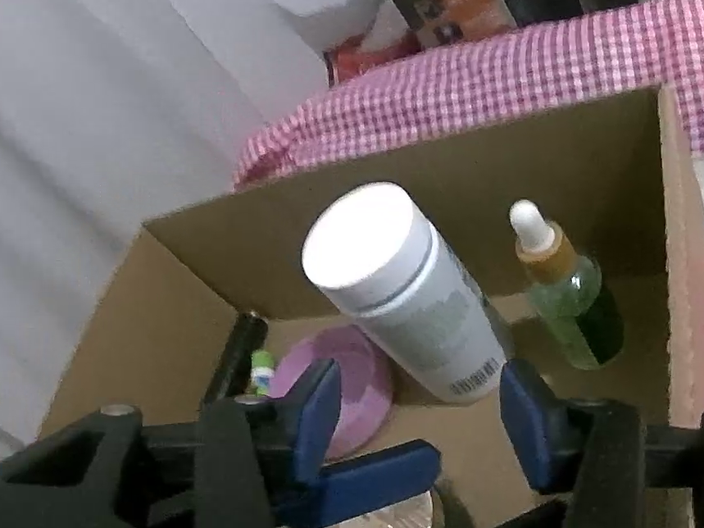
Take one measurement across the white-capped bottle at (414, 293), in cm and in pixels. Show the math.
Actual size: about 5.2 cm
Edge pixels: (370, 340), (454, 253)
Size in pixels = sqrt((454 - 370)^2 + (340 - 253)^2) = 121 px
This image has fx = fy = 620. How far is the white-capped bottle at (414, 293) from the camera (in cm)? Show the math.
Depth = focal length * actual size / size in pixels = 620 * 5.2 / 121 = 26.6 cm
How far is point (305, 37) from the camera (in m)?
1.49
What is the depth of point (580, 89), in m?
0.40
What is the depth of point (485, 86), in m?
0.45
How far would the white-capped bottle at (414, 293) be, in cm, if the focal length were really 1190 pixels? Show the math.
Depth = focal length * actual size / size in pixels = 1190 * 5.2 / 121 = 51.1 cm
